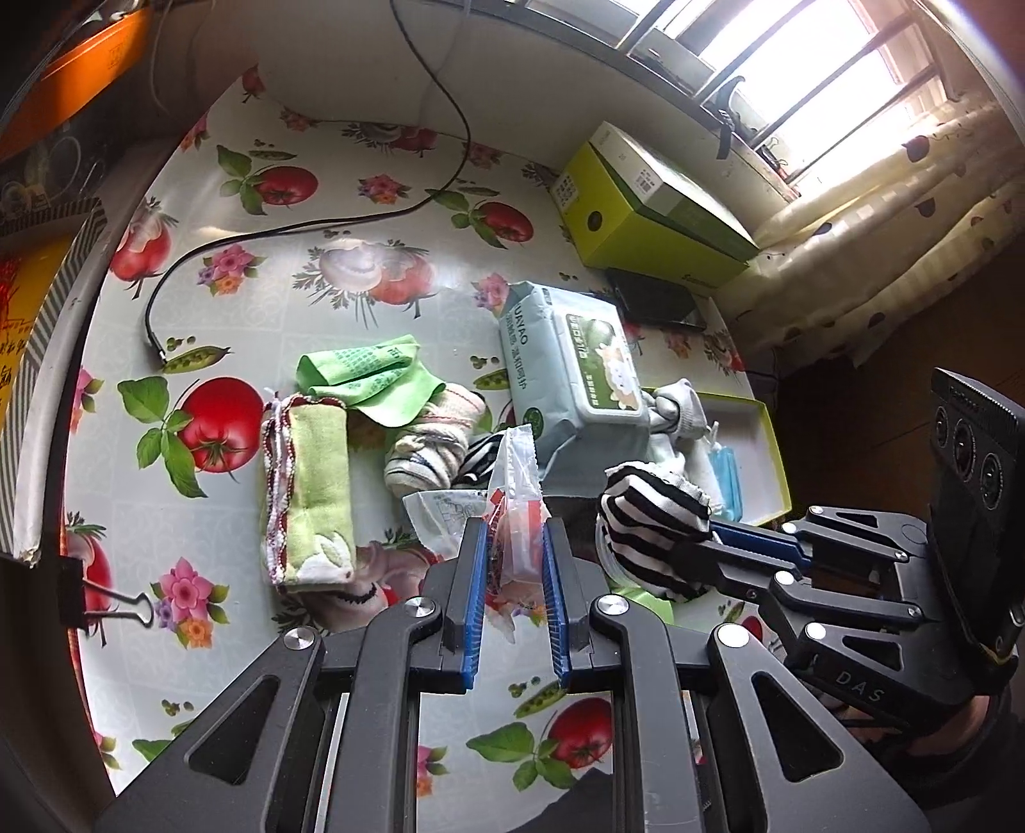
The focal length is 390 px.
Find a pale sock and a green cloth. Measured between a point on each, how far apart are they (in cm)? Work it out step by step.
Pale sock: pixel (425, 458), depth ≈ 22.9 cm
Green cloth: pixel (382, 380), depth ≈ 25.8 cm
Gap in the image plane ≈ 6.3 cm
Depth gap = 25.8 - 22.9 = 2.9 cm
Distance = √(gap in the image plane² + depth gap²) = √(6.3² + 2.9²) = 6.9 cm
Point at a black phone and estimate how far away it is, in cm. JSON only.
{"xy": [656, 302], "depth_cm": 46.1}
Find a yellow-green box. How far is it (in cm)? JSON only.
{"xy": [610, 232], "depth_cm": 38.9}
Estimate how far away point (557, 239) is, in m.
0.434
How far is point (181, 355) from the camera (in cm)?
20.8
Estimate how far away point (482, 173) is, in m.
0.423
